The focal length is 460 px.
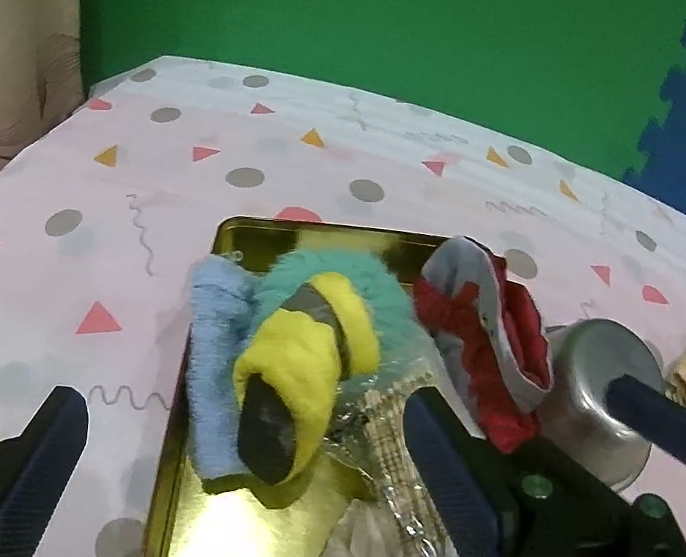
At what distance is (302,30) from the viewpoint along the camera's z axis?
1.602 feet

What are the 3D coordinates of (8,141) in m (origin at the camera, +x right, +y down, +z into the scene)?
(-0.366, -0.157, 0.396)

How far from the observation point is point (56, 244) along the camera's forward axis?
0.288 metres

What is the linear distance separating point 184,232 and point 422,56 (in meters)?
0.342

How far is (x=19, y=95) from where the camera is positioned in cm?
38.2

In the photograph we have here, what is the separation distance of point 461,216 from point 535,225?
0.249 ft

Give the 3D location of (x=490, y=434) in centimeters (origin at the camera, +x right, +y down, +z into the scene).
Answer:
(7.5, 7.5, 20.8)

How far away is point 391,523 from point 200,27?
0.581m

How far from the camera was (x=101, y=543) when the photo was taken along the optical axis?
0.172 m

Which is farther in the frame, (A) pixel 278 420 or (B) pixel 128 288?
(B) pixel 128 288

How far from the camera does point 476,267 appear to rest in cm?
23.7

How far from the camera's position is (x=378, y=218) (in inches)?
14.42

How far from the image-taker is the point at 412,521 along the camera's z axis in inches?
6.67

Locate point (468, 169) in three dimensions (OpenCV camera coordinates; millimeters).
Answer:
(128, -105, 437)

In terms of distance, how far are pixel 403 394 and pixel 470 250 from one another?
8.7 centimetres

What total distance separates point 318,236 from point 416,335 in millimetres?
91

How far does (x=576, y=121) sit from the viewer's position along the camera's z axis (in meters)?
0.471

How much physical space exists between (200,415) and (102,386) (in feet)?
0.253

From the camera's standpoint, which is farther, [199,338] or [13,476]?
[199,338]

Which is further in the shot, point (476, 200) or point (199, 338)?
point (476, 200)

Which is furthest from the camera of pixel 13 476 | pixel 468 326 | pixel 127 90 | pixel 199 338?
pixel 127 90

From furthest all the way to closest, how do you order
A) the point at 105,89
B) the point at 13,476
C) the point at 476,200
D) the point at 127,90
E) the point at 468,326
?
the point at 105,89 → the point at 127,90 → the point at 476,200 → the point at 468,326 → the point at 13,476

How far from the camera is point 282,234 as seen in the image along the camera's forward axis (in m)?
0.278
